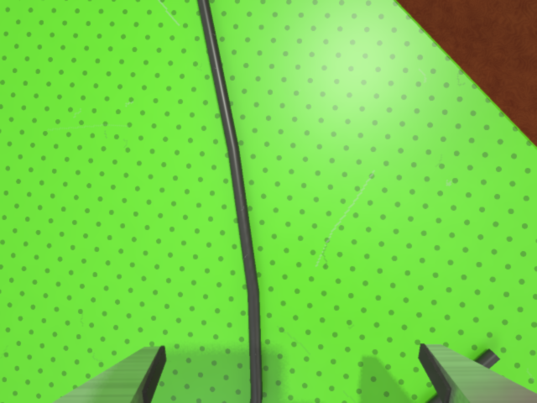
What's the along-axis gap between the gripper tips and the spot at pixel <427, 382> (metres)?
Still 0.032 m.
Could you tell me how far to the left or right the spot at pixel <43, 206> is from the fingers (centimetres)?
Looks like 11.4 cm left.
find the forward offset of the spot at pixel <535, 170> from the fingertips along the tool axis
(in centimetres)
5.9 cm along the approach axis.
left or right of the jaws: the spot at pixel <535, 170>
Easy: right.
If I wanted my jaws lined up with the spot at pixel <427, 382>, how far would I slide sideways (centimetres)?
6.2 cm right, more or less.
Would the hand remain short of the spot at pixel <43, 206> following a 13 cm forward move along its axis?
No.
